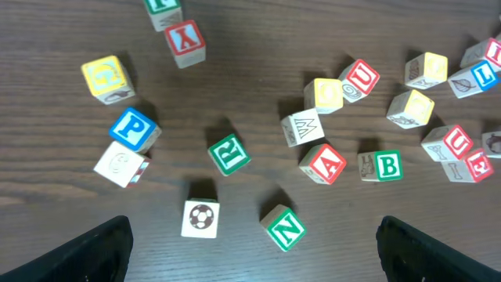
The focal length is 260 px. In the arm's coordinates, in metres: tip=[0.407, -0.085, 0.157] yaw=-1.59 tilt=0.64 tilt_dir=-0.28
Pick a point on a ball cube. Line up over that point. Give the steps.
Ball cube: pixel (202, 218)
Going straight down, the gripper lands at: (219, 199)
Error right in the picture ≈ -0.017 m
Error up in the picture ≈ -0.013 m
Picture right, in the arm's axes = (cos(yaw), sin(yaw)) = (cos(-1.59), sin(-1.59)) = (-0.019, -1.000)
Picture up, in the arm's axes = (-sin(yaw), cos(yaw)) = (1.000, -0.019)
Move = error right × picture right + error up × picture up = -0.017 × (-0.019, -1.000) + (-0.013) × (1.000, -0.019) = (-0.013, 0.017) m
Goal = tip + move = (0.407, -0.085) + (-0.013, 0.017) = (0.394, -0.068) m
Distance to move = √((-0.013)² + 0.017²) = 0.021 m
Lined up before the move (within 0.02 m)? 0.021 ≥ 0.02, so no
